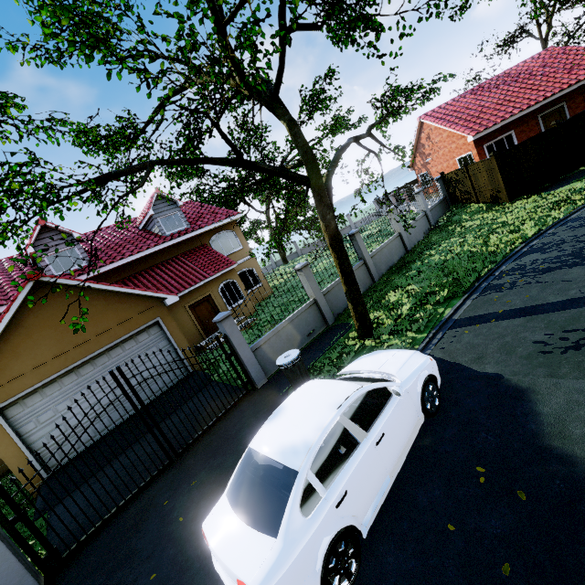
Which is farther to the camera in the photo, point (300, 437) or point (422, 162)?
point (422, 162)

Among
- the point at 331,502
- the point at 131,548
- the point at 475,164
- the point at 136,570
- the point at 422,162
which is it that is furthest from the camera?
the point at 422,162

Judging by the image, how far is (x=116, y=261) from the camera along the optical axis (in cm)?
1558

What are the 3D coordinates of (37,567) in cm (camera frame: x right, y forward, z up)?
(-477, 546, -512)

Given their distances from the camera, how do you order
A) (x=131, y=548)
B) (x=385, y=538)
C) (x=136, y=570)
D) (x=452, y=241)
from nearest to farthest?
1. (x=385, y=538)
2. (x=136, y=570)
3. (x=131, y=548)
4. (x=452, y=241)

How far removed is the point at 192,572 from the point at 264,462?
5.81 feet

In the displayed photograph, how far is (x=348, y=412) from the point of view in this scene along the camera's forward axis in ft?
18.8

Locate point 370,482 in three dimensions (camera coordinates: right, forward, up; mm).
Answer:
(993, 3715, -2409)

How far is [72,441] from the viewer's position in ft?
30.7

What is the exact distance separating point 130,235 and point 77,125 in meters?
11.4

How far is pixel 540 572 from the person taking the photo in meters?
2.71

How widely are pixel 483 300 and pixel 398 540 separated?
622 centimetres

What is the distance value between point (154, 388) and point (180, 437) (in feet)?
11.7

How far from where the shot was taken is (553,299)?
630cm

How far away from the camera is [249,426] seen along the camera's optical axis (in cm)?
709

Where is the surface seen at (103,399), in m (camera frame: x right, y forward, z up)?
(-6.46, 10.02, -3.68)

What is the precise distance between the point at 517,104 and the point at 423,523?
2459cm

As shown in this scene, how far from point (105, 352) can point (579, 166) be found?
2245cm

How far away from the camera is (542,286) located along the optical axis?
6934mm

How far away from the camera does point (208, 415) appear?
789 centimetres

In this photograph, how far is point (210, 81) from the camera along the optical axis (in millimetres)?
5754

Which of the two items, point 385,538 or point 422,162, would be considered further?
point 422,162

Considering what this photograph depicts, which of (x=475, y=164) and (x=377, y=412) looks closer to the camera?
(x=377, y=412)
